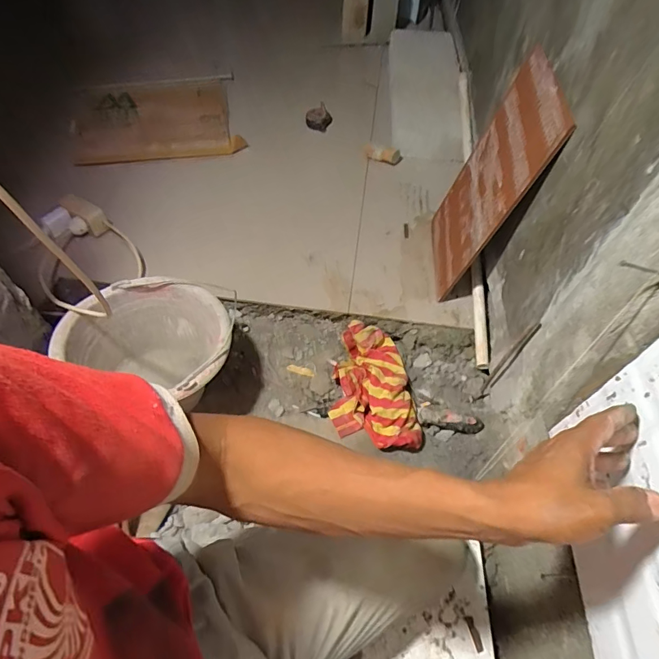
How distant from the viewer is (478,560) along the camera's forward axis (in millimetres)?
698

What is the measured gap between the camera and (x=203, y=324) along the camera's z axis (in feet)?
2.63

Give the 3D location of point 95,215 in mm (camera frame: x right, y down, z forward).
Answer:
(-516, -252, 960)

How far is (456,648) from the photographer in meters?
0.63

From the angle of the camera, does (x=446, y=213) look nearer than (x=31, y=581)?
No

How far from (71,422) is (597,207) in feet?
1.84

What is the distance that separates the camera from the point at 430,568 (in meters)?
0.55

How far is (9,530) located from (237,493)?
0.555 feet

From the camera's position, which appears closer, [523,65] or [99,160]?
[523,65]

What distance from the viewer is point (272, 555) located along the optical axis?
0.50 m

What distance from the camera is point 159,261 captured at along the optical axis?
157.5cm

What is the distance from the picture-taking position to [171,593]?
387mm

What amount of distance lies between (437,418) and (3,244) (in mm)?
900

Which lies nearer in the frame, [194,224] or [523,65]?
[523,65]

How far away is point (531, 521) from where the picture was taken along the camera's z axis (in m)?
0.30

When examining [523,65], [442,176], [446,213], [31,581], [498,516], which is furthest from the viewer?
[442,176]

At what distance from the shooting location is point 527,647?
1.969 ft

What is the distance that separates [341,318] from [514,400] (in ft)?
1.22

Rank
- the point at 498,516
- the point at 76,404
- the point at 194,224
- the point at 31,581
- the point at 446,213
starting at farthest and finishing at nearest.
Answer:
the point at 194,224 → the point at 446,213 → the point at 498,516 → the point at 76,404 → the point at 31,581

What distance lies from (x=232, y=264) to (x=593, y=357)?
1236 mm

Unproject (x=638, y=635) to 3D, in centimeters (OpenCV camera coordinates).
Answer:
(26.8, 26.6, 37.8)

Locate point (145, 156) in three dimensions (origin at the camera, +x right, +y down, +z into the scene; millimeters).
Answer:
(-494, -465, 1168)

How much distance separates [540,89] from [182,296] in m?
0.68
